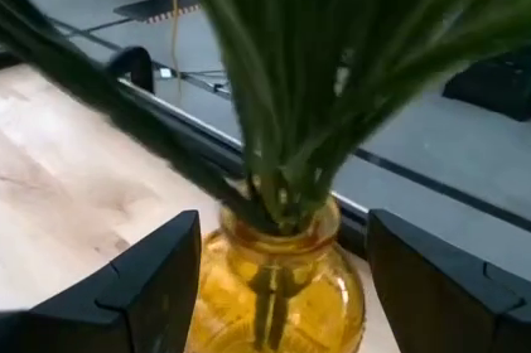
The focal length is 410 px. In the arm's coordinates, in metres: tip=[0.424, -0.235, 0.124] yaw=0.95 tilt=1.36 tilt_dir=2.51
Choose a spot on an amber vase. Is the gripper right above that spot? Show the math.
Amber vase: pixel (279, 310)
Going straight down, the gripper lands at: (286, 227)
Gap right in the picture ≈ -0.001 m
Gap up in the picture ≈ -0.008 m
Picture right, in the arm's axes = (cos(yaw), sin(yaw)) = (cos(0.95), sin(0.95)) = (0.582, 0.813)
Picture up, in the arm's axes = (-sin(yaw), cos(yaw)) = (-0.813, 0.582)
Move = gap right × picture right + gap up × picture up = -0.001 × (0.582, 0.813) + (-0.008) × (-0.813, 0.582) = (0.006, -0.005) m
New position = tip + move = (0.424, -0.235) + (0.006, -0.005) = (0.430, -0.240) m
Length of the move = √(0.006² + (-0.005)²) = 0.008 m
Lined up (within 0.02 m)? 0.008 < 0.02, so yes
